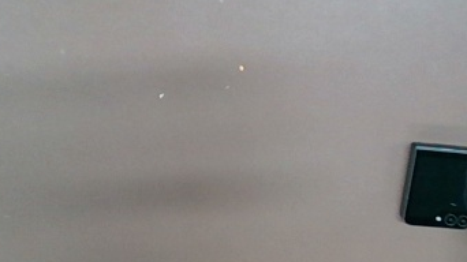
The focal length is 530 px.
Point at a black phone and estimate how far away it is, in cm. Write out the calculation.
Location: (444, 172)
Edges: (436, 225), (449, 145)
Apparent size = sqrt((449 - 436)**2 + (225 - 145)**2) = 81 px
Physical size ~ 8.4 cm
Distance = focal length * physical size / apparent size = 530 * 8.4 / 81 = 55.0 cm
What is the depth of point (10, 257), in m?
0.545
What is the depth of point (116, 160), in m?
0.517
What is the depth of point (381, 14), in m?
0.479
